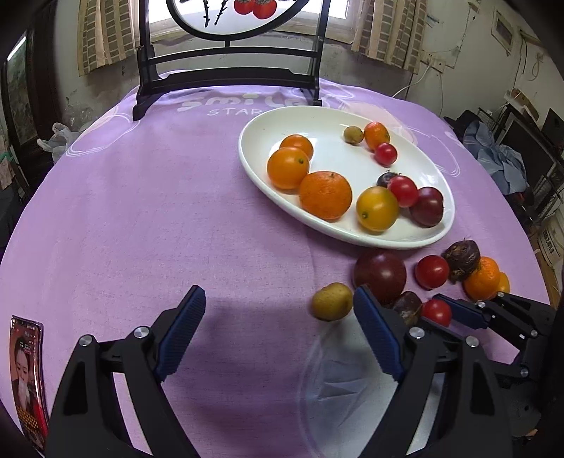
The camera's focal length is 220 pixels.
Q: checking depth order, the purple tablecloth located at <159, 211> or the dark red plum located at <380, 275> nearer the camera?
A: Closer: the dark red plum
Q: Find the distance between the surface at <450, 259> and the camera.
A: The depth is 6.4 inches.
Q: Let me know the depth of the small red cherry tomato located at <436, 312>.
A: It's 4.9 inches away.
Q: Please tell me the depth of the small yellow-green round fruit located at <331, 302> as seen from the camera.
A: 5.2 inches, roughly.
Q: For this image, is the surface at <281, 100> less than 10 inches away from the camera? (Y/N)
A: N
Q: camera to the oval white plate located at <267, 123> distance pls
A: It's about 9.8 inches away.
